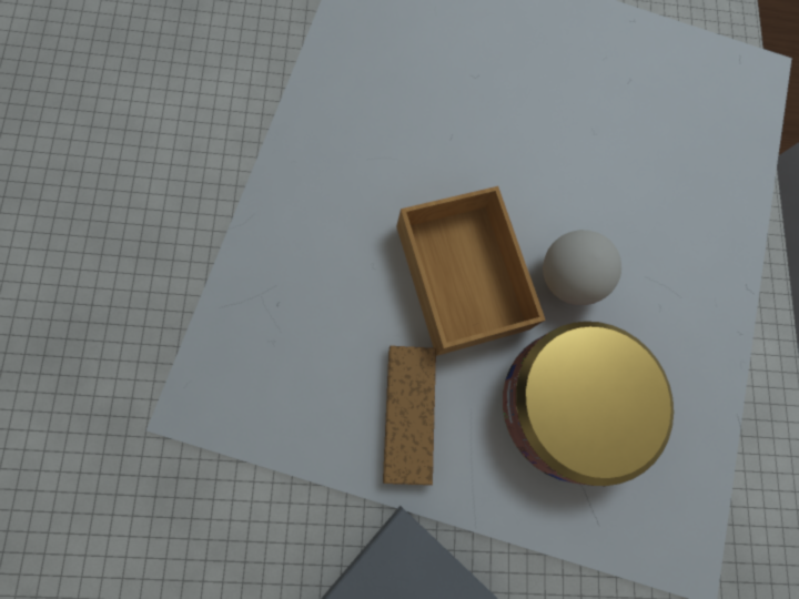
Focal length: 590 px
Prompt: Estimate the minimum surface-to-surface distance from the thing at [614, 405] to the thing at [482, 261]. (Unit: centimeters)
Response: 0.7 cm

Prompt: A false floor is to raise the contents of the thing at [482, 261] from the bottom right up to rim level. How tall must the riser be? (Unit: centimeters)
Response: 2.4 cm

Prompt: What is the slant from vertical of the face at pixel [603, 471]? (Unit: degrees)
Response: 89 deg

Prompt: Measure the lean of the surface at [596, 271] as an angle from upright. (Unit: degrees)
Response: 67 deg

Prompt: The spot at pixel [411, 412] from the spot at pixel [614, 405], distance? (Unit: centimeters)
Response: 10.5 cm

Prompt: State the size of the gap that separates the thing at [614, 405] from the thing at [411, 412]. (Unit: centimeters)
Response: 3.9 cm

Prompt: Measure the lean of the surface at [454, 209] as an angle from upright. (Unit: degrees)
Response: 0 deg

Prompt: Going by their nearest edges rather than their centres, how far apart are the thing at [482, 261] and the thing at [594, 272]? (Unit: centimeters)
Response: 1.2 cm

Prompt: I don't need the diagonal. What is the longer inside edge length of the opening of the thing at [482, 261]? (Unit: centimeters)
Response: 7.6 cm

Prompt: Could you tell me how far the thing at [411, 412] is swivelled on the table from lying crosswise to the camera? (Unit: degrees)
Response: 88 deg

